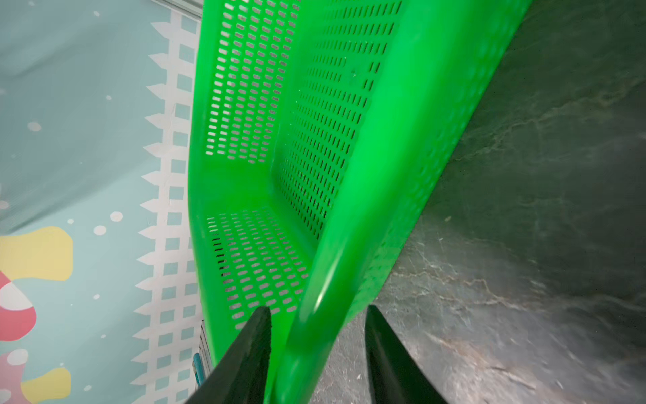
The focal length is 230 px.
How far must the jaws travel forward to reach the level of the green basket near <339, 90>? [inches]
Approximately 5.9 inches.
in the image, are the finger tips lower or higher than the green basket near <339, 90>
Lower.
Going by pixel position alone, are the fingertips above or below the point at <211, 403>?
Above.
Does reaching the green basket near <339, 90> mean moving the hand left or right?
Right.
